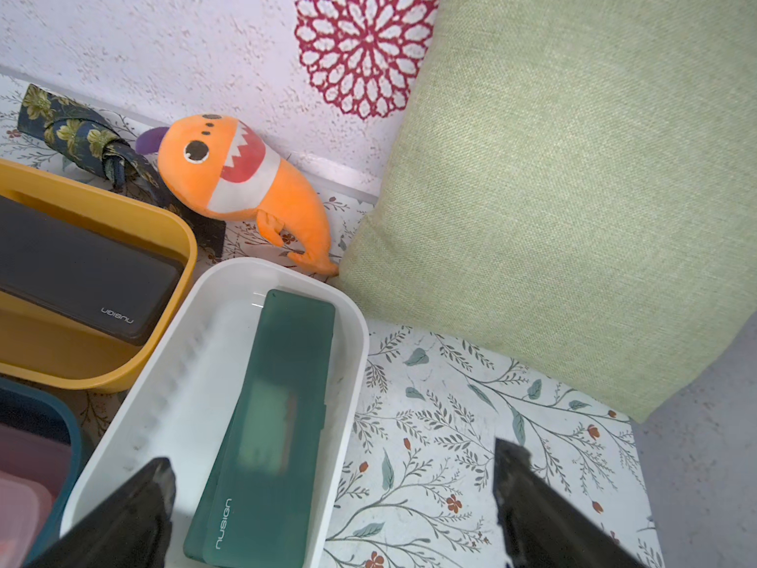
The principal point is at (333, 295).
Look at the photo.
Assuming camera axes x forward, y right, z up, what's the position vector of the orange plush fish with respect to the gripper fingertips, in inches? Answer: (9.8, -4.1, 6.6)
